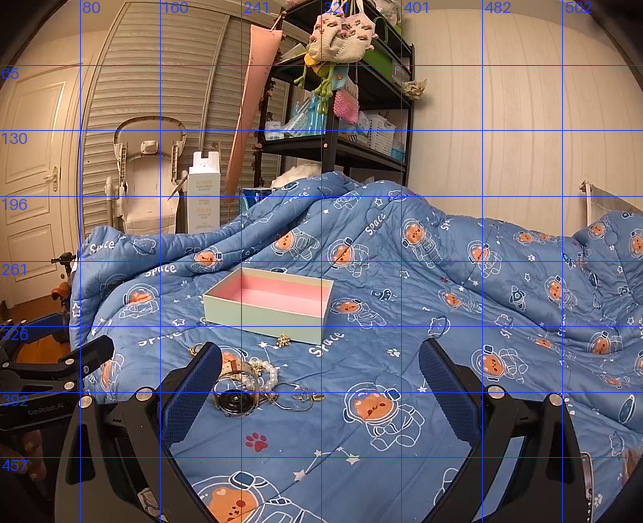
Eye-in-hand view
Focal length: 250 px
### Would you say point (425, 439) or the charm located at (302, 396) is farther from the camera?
The charm located at (302, 396).

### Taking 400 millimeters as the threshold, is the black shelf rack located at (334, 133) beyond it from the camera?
Yes.

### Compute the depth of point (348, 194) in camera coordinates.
Approx. 621 millimeters.

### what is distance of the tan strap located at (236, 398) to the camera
Approx. 237 millimeters.

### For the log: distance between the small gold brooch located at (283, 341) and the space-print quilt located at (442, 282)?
Approx. 433 millimeters.

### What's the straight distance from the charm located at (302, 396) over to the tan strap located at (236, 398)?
Approx. 76 millimeters.

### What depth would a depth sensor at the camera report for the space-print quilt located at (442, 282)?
Approx. 576 millimeters.

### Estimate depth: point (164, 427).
Approx. 53 millimeters.

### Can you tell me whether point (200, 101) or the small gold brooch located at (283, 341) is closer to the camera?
The small gold brooch located at (283, 341).

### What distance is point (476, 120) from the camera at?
Approx. 1042 millimeters.

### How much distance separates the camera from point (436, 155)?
Approx. 1285 millimeters.

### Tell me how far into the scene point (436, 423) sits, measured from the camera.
Approx. 225 millimeters.

